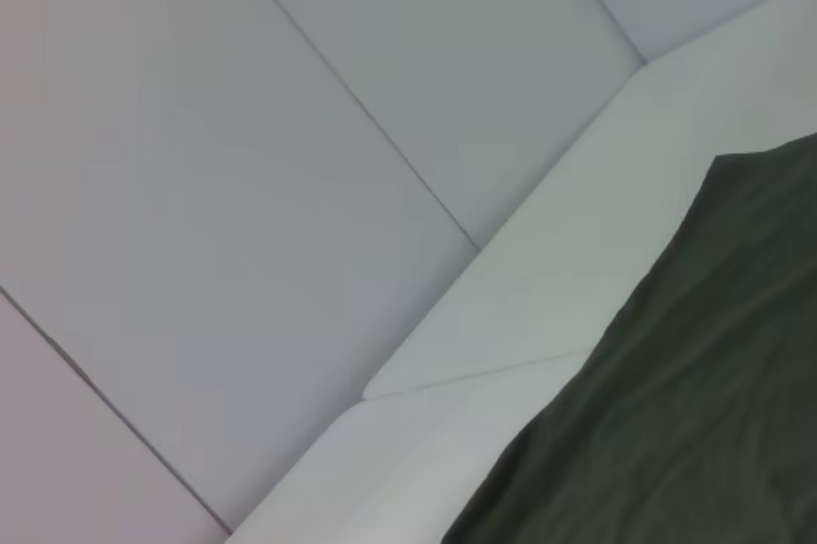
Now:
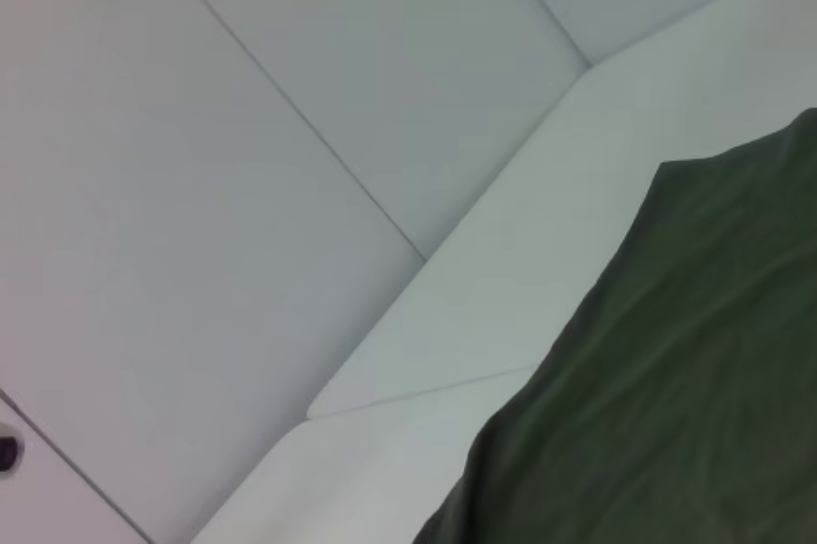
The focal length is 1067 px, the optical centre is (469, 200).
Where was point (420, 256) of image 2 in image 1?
[474, 246]
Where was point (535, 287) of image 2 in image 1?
[588, 275]
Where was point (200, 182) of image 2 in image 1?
[264, 168]
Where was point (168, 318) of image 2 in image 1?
[232, 298]
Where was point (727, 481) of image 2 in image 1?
[777, 456]
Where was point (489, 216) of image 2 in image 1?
[542, 208]
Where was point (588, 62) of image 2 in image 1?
[643, 59]
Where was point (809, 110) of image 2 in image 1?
out of view
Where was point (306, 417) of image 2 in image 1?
[361, 398]
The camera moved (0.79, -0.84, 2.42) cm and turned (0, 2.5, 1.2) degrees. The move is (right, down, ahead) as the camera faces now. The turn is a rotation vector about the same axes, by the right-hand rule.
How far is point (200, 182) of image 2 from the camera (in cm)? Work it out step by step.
Same point in image 1: (264, 168)
Lens distortion: small
Corrected for the turn = (264, 168) rotated by (0, -2.5, -1.2) degrees = (215, 173)
Parallax in x = 215 - 200 = 15 px
Pixels from centre = 215 - 469 = -254 px
Depth = (focal length * move right - pixels from centre * move ahead) / parallax = (1067 * 0.79 - (-254) * 2.42) / 15 = (842.93 - (-614.68)) / 15 = 1457.61 / 15 = 97.2 cm
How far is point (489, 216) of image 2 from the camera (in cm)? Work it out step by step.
Same point in image 1: (542, 208)
Lens distortion: small
Corrected for the turn = (542, 208) rotated by (0, -2.5, -1.2) degrees = (495, 207)
Parallax in y = 207 - 216 = -9 px, too small to triangulate
Depth by eye ~ 107.6 cm
